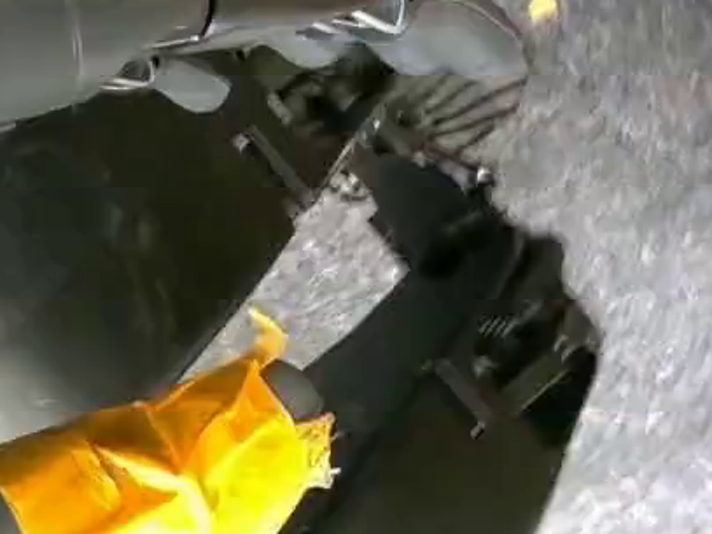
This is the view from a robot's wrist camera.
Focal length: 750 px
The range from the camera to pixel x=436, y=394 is 12.2 inches.
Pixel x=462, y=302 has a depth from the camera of 13.6 inches.
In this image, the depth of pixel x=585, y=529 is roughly 43.8 inches.
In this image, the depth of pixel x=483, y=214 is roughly 15.7 inches.
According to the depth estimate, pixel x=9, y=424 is 8.1 inches from the camera.
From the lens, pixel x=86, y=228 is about 8.6 inches away.
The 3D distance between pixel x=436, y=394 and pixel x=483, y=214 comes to 4.9 inches.
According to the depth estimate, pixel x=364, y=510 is 11.0 inches from the camera.
